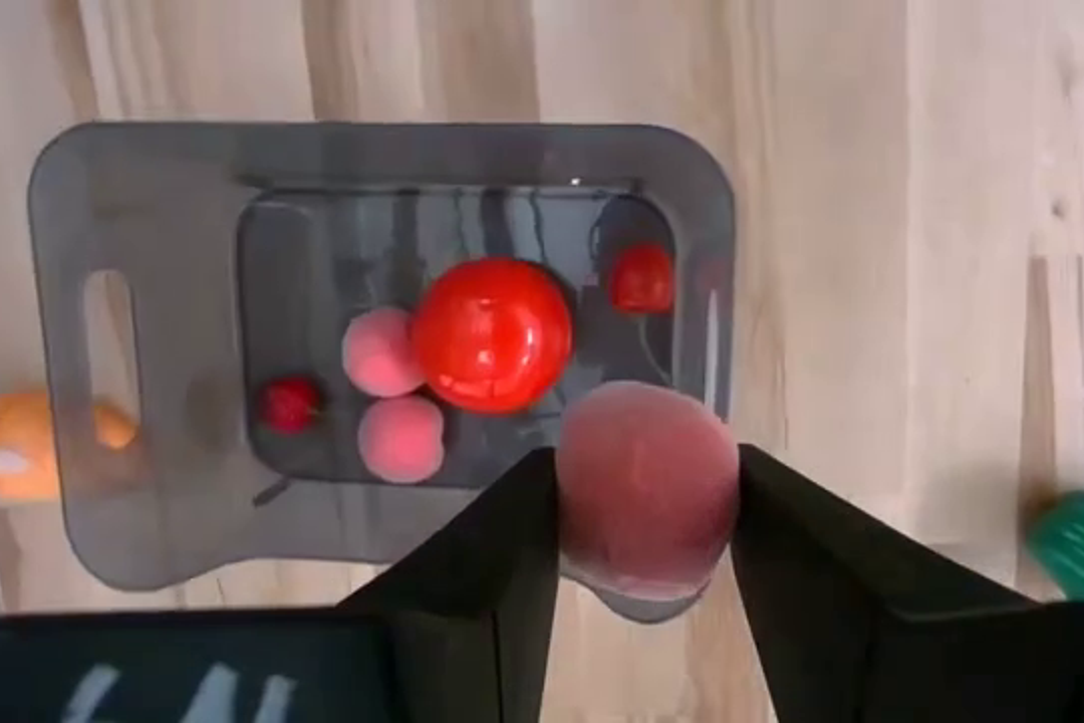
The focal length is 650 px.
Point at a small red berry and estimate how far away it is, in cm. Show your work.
Position in the image: (292, 398)
Endpoints: (261, 405), (320, 405)
Span in the image = 320 − 261 = 59 px
True span ≈ 2.2 cm
Distance = focal length × true span / span in the image = 650 × 2.2 / 59 = 24.2 cm
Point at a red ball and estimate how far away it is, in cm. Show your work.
Position in the image: (492, 320)
Endpoints: (412, 336), (571, 336)
Span in the image = 571 − 412 = 159 px
True span ≈ 5.3 cm
Distance = focal length × true span / span in the image = 650 × 5.3 / 159 = 21.7 cm
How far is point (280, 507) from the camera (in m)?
0.24
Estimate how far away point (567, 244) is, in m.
0.25
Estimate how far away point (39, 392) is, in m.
0.26
